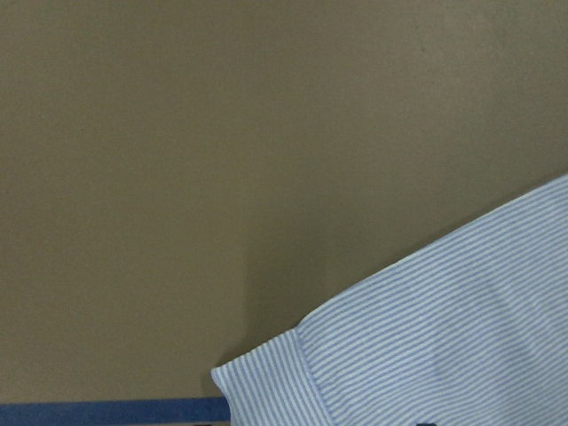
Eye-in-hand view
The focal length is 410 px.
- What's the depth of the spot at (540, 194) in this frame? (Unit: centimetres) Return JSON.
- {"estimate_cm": 19.2}
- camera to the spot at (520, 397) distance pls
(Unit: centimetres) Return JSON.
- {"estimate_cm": 18.7}
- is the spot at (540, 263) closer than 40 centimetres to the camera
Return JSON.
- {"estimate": true}
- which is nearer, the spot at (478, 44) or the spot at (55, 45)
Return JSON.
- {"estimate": "spot at (55, 45)"}
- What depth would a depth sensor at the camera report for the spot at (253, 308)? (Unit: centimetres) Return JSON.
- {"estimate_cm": 17.4}
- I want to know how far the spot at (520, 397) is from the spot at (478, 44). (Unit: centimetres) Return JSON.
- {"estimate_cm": 16.3}
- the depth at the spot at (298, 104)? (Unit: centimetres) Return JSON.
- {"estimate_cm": 17.8}
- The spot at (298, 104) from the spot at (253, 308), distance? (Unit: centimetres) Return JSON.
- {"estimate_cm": 8.9}
